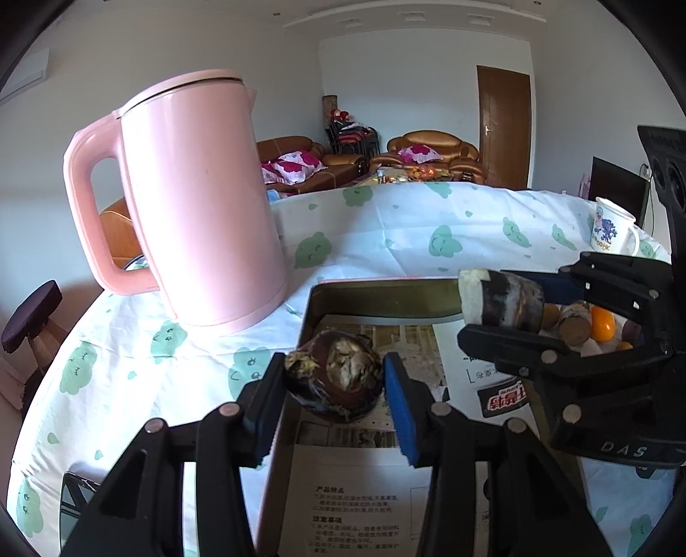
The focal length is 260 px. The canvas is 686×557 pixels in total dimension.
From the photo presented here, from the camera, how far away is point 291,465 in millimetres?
128

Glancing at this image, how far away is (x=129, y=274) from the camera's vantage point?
0.616 feet

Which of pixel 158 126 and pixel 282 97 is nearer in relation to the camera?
pixel 158 126

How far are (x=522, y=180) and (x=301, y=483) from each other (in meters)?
4.717

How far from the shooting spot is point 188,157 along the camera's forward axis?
0.148m

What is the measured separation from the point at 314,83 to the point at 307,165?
84.14 inches

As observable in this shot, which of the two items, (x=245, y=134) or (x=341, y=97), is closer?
(x=245, y=134)

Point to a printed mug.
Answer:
(611, 227)

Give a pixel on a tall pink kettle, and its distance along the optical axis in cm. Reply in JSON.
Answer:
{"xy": [202, 206], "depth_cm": 17.2}

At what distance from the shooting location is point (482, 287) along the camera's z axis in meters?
0.107

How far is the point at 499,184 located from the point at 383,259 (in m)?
4.385

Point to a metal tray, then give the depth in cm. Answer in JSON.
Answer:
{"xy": [386, 296], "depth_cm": 20.6}

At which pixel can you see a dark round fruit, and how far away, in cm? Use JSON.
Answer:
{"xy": [339, 390], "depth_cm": 9.8}

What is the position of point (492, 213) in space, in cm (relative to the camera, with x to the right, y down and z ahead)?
(25.3, -12.9, 35.5)

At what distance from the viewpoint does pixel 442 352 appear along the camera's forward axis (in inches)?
7.41

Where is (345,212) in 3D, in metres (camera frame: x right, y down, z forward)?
(0.014, -0.110, 0.346)

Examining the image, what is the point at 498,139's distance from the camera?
2991mm

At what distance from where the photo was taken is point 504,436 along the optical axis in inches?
2.31

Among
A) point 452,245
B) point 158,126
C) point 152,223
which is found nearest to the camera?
point 158,126

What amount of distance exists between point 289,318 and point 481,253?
0.254 meters

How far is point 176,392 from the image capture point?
6.86 inches
